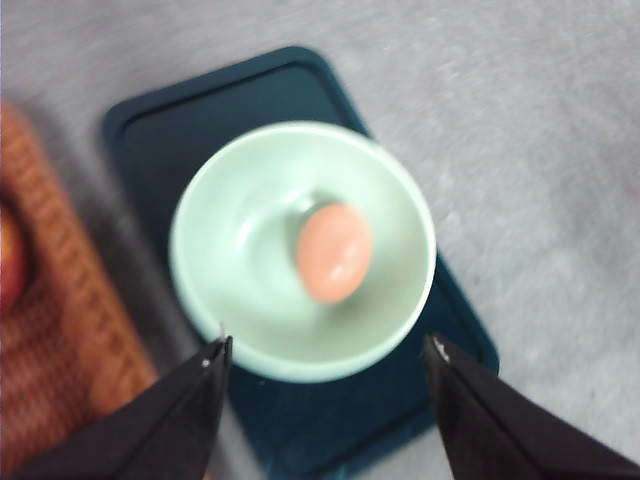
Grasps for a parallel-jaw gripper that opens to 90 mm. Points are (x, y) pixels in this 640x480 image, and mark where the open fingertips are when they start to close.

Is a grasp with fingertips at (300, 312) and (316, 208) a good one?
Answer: No

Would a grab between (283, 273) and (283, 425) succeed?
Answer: Yes

